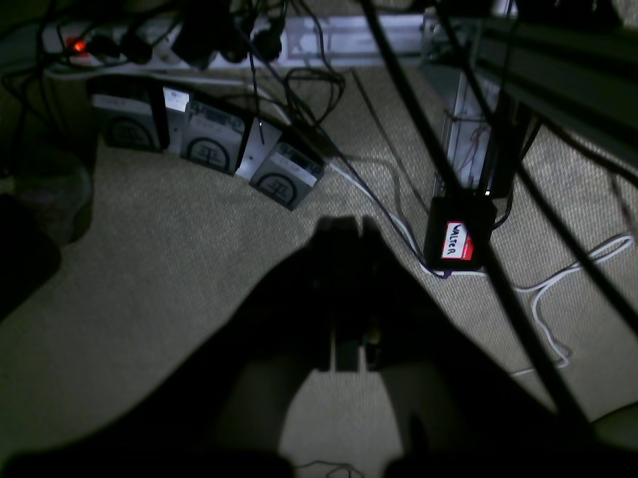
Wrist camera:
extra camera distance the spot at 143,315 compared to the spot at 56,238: 5.5 inches
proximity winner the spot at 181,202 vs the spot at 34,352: The spot at 181,202
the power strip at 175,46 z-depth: 16.7 inches
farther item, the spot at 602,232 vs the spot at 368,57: The spot at 602,232
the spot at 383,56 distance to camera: 17.2 inches
